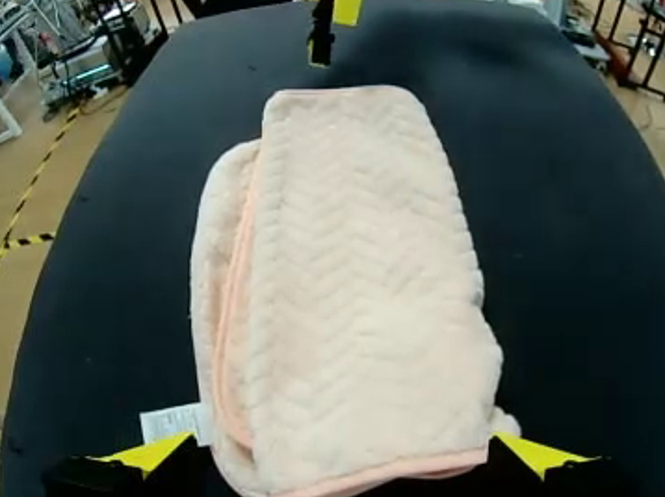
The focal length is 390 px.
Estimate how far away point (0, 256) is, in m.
1.297
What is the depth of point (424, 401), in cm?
19.3
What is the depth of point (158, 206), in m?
0.340
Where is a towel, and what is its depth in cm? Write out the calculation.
Location: (352, 279)
Opposite edges: (193, 347), (481, 273)
Size in pixels = sqrt((481 - 193)^2 + (347 - 273)^2) = 297 px
Real size: about 19.7 cm
Depth = focal length * real size / size in pixels = 390 * 19.7 / 297 = 25.9 cm
